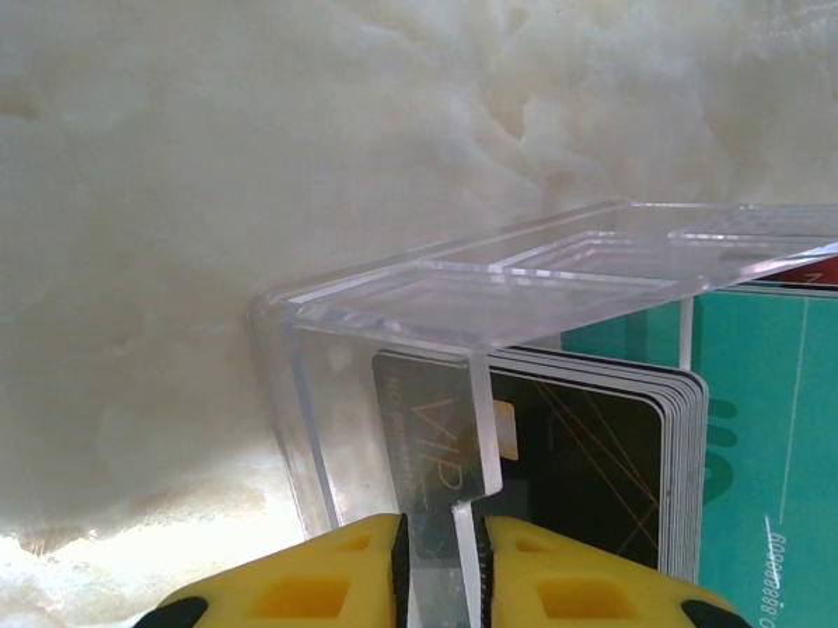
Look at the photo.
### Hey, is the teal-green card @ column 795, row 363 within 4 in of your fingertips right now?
Yes.

